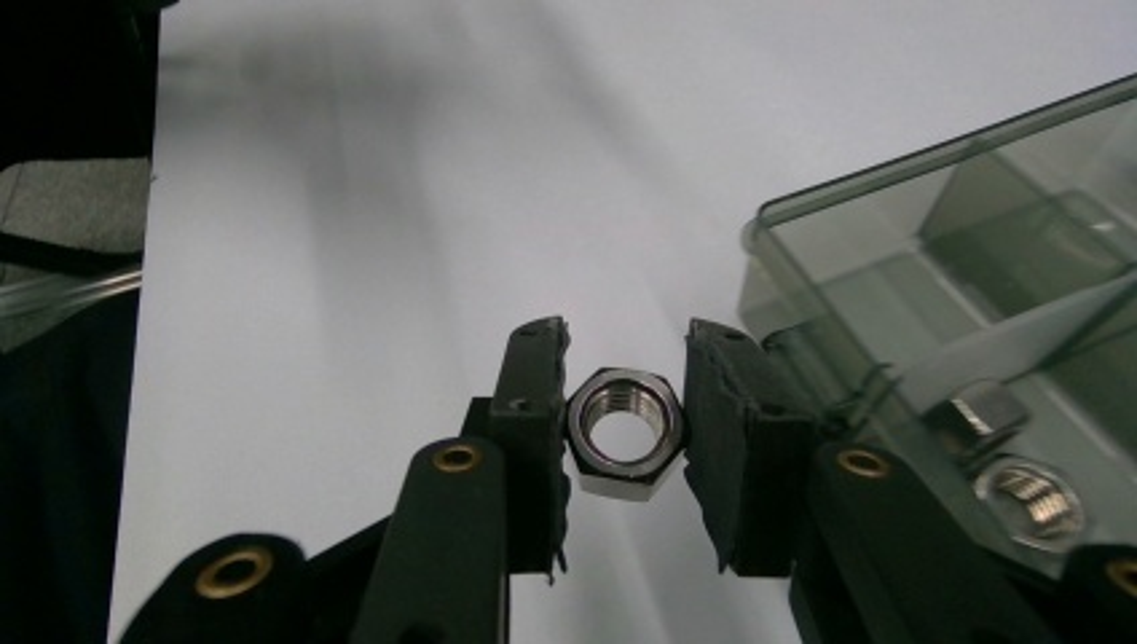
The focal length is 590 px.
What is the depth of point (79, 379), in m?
0.256
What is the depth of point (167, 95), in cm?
27.6
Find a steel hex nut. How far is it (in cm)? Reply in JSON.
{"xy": [620, 390], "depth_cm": 9.3}
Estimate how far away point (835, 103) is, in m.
0.225
